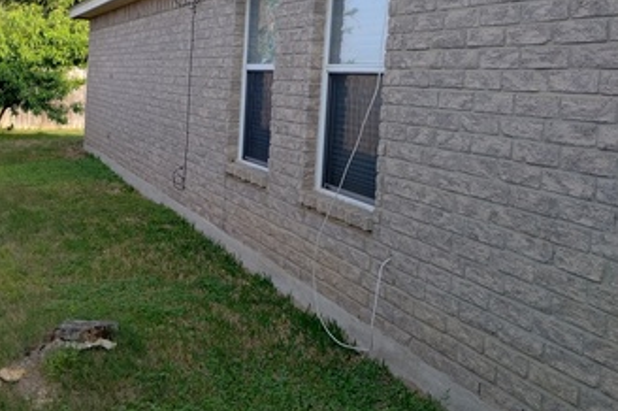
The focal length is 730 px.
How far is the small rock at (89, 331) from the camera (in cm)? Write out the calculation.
Edges: (54, 330), (118, 332)
Actual size: about 34.9 cm
Size in the image = sqrt((118 - 54)^2 + (332 - 330)^2) = 64 px
Depth = focal length * actual size / size in the image = 730 * 34.9 / 64 = 398.1 cm
